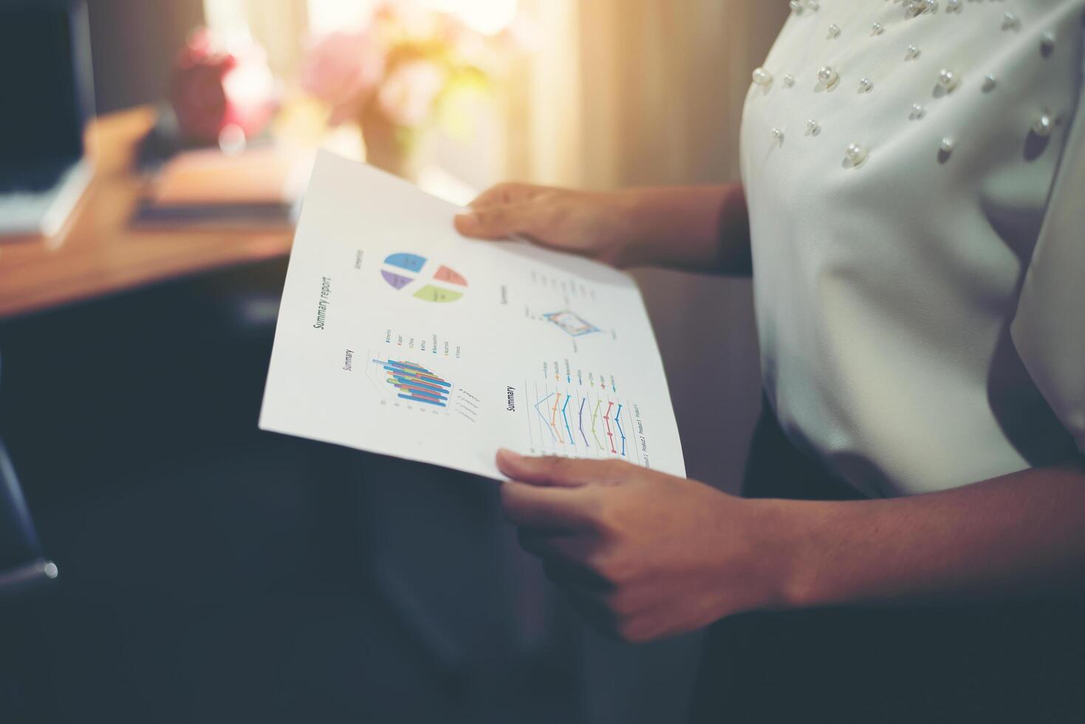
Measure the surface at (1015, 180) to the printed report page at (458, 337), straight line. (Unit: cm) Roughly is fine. The distance of the surface at (1015, 180) from the printed report page at (458, 337) is about 35 cm.
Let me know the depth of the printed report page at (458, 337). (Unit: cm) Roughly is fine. Along the camera's viewing axis, the printed report page at (458, 337) is 74 cm out.
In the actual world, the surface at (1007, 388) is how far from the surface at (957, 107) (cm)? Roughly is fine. The vector from the surface at (1007, 388) to the surface at (957, 107) has a length of 17 cm.
